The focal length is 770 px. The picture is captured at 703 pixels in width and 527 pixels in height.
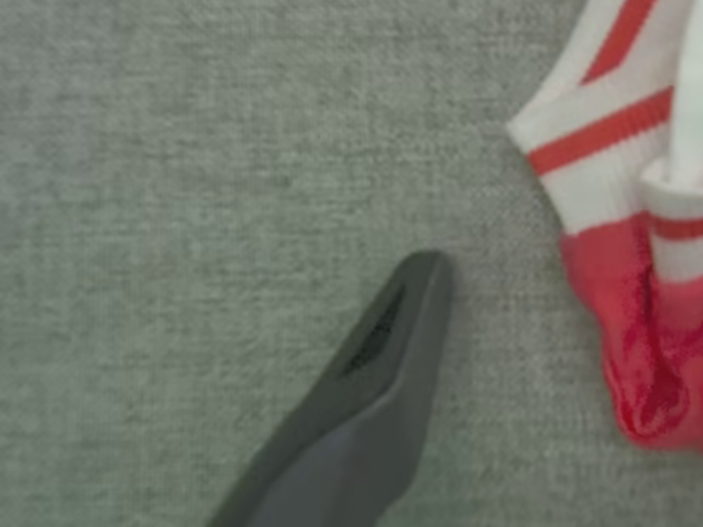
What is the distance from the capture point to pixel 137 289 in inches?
4.21

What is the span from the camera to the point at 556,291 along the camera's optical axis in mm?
92

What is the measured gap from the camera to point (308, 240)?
3.97 inches

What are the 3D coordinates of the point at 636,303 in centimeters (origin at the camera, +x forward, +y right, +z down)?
(8.9, 3.5, 0.5)

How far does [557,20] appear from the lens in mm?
94

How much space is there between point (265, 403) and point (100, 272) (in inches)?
1.07

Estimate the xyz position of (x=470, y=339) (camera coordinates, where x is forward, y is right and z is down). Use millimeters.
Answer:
(94, 15, 9)

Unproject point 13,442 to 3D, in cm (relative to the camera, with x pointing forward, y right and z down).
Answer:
(11.0, -4.1, 2.2)

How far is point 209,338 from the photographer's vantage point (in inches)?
4.08

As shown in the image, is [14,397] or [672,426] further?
[14,397]

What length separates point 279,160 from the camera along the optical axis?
0.10m

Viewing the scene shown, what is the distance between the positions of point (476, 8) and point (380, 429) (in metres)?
0.06

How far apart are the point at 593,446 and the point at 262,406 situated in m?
0.04

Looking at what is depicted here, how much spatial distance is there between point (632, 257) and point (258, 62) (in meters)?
0.06

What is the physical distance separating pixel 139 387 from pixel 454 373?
4.0 cm

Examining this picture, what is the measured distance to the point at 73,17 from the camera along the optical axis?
4.45 inches

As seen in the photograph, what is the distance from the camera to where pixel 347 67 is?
0.332ft

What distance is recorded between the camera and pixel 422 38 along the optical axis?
0.10 meters

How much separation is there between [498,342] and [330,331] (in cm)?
2.1

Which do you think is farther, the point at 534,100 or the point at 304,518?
the point at 534,100
